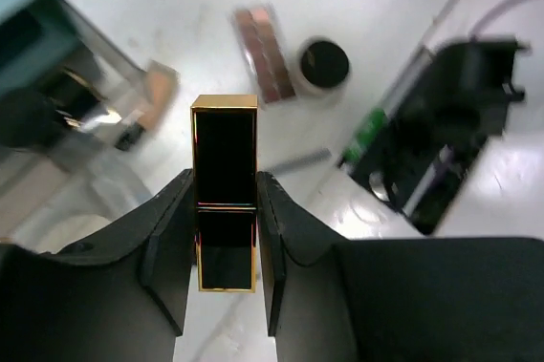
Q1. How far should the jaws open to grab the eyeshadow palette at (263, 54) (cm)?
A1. About 4.1 cm, judging by the image.

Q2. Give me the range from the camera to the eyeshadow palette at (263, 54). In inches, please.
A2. Looks like 18.0 in.

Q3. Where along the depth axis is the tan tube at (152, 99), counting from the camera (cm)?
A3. That's 39.5 cm.

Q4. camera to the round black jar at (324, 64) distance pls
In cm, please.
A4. Around 44.1 cm.

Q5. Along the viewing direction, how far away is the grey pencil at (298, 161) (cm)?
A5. Its depth is about 42.6 cm.

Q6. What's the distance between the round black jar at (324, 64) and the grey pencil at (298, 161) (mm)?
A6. Just about 120 mm.

